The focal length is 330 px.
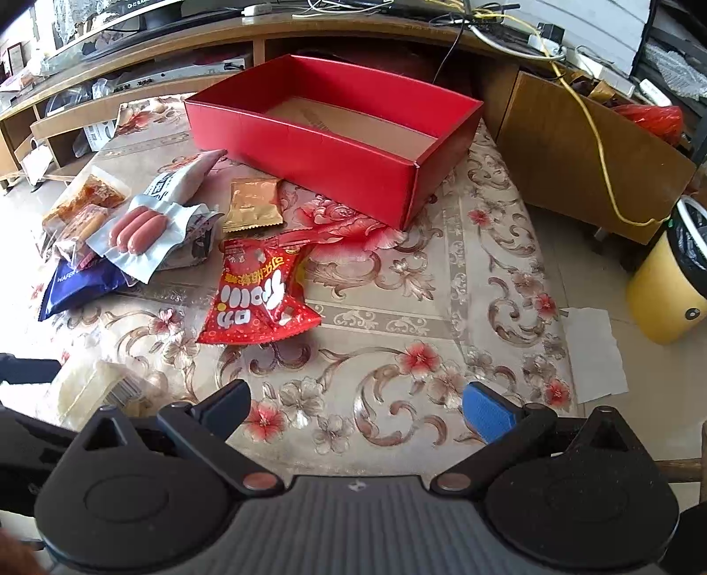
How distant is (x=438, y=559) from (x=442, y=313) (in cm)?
20.3

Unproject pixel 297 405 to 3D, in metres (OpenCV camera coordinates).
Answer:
(-0.036, 0.059, 0.191)

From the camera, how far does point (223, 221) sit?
267mm

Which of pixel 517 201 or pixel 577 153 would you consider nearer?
pixel 517 201

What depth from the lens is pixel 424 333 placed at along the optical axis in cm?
22.2

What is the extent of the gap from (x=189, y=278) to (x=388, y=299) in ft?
0.51

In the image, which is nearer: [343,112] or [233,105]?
[233,105]

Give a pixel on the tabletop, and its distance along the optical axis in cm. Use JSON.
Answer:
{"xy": [398, 310], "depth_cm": 23.0}

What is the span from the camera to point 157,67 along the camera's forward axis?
0.42 m

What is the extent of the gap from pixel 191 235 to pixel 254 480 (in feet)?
0.66

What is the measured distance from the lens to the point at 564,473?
0.05 meters

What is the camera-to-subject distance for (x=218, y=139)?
299 millimetres

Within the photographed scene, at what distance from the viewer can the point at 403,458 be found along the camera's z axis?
0.584ft

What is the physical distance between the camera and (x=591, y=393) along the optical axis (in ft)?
1.54

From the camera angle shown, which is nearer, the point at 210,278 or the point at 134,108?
the point at 210,278

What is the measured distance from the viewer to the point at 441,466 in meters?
0.18

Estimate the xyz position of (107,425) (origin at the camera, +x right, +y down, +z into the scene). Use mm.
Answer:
(-66, 31, 65)

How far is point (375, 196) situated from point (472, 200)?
0.11 metres
